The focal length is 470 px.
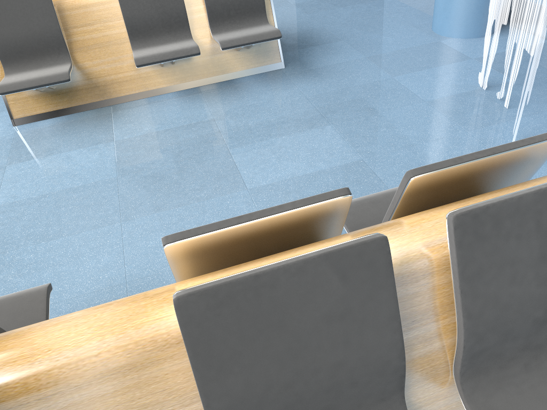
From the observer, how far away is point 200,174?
296cm

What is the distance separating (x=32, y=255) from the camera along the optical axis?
8.20 ft

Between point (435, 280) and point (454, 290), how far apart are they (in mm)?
53

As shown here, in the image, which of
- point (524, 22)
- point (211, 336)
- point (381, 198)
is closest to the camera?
point (211, 336)

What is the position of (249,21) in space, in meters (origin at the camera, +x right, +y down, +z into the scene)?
(-0.20, -1.53, 3.95)

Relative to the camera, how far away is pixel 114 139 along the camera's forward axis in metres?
3.43

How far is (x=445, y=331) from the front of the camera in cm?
125

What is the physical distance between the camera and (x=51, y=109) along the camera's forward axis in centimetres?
380

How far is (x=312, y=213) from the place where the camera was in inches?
48.0

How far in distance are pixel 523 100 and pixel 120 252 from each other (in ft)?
7.60

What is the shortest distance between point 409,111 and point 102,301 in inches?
92.9

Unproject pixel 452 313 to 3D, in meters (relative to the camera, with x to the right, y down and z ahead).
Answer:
(0.47, 0.28, 1.24)

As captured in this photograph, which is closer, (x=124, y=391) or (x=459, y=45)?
(x=124, y=391)

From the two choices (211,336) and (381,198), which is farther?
(381,198)

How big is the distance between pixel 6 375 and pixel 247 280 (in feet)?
1.81

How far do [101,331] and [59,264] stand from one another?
1.54 m

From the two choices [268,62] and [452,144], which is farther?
[268,62]

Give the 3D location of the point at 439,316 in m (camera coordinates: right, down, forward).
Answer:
(0.43, 0.29, 1.23)

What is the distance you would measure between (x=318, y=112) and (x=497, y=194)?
226 centimetres

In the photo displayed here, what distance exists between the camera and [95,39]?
3.74 m

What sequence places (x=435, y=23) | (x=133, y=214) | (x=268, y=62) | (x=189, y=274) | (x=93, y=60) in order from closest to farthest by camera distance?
(x=189, y=274), (x=133, y=214), (x=93, y=60), (x=268, y=62), (x=435, y=23)

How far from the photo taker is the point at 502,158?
130cm

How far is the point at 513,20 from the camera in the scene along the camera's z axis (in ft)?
9.89
